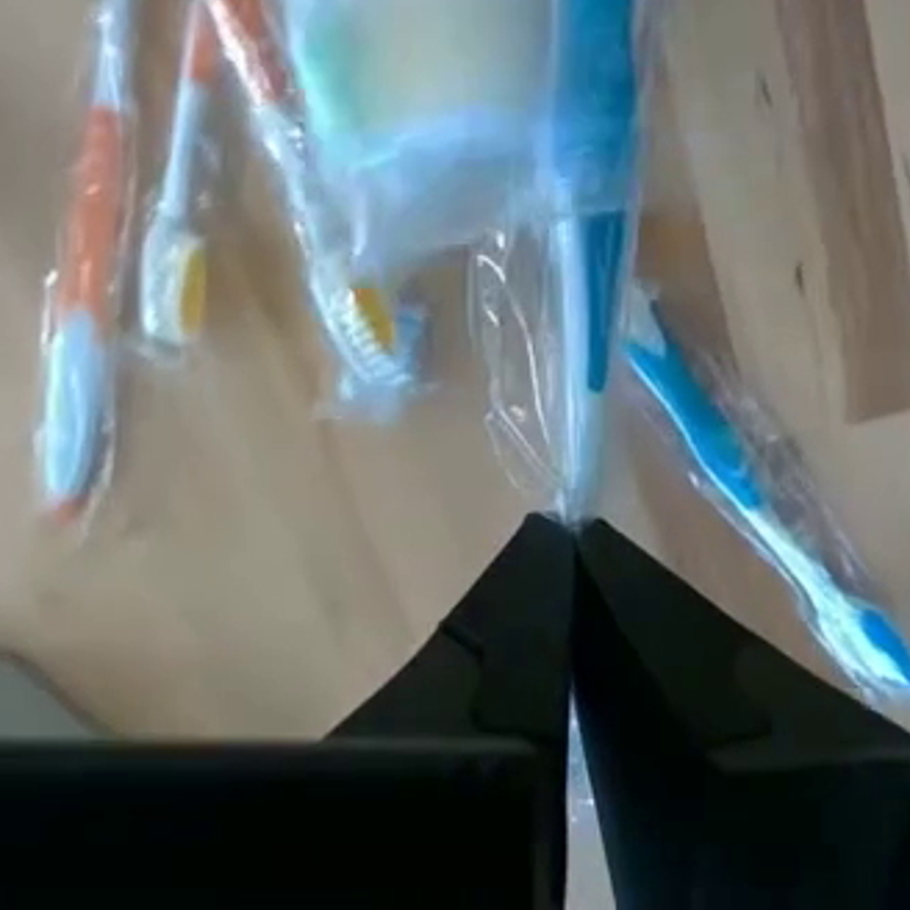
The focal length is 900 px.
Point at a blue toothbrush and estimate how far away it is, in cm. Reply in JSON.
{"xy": [861, 636], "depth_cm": 23.2}
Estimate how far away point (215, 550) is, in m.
0.265
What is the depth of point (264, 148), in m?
0.219
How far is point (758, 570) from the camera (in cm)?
24.2
